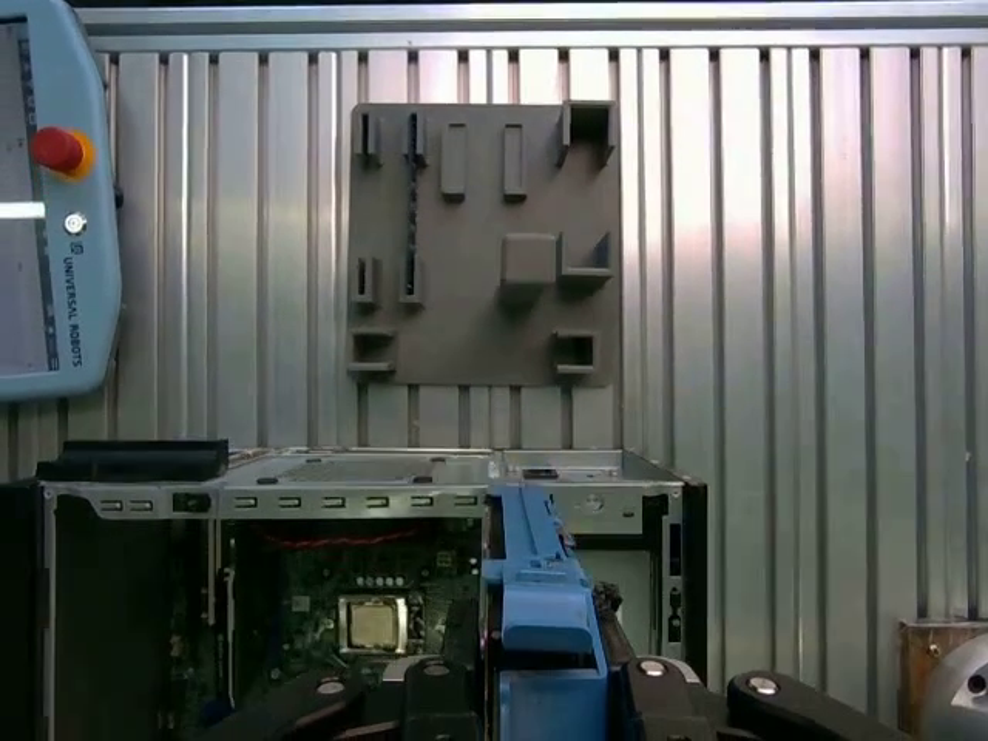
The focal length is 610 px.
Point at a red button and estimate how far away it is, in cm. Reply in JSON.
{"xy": [56, 150], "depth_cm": 41.8}
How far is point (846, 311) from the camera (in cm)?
47.5
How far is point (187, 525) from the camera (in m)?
0.458
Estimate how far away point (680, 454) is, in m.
0.474
